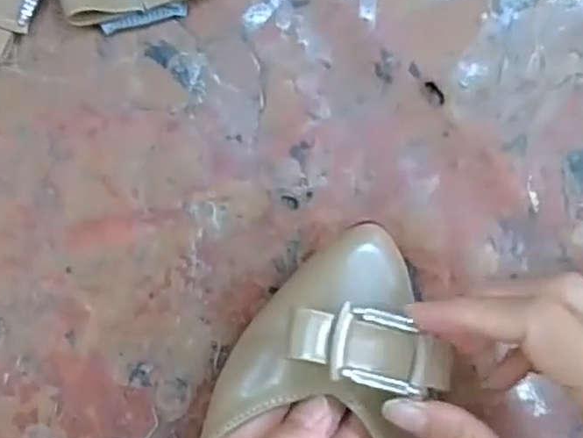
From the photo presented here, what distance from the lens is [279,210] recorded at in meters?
0.296

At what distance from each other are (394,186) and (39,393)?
0.593ft

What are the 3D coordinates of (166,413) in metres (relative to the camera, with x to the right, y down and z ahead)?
(-0.055, 0.085, 0.282)

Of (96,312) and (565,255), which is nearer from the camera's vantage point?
(96,312)

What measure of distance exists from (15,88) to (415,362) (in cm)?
19.8

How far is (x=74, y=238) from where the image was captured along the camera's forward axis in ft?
0.911

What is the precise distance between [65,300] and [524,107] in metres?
0.220

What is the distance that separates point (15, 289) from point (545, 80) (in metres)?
0.251

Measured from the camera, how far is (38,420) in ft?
0.892

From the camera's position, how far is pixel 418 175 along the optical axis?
31.0cm

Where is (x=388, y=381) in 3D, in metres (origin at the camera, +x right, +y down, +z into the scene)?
(0.033, 0.057, 0.241)

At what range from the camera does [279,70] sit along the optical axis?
11.75 inches

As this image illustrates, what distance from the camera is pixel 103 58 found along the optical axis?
0.926 feet

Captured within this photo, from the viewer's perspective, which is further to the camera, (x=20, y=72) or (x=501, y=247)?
(x=501, y=247)

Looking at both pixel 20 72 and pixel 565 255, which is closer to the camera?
pixel 20 72

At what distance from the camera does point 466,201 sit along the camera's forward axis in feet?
1.028

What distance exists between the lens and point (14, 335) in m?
0.272

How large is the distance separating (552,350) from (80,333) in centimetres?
18.0

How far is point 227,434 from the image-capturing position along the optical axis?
0.253 meters

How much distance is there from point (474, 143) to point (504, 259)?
5.3 cm

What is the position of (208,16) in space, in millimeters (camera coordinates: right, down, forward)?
(-37, -88, 292)
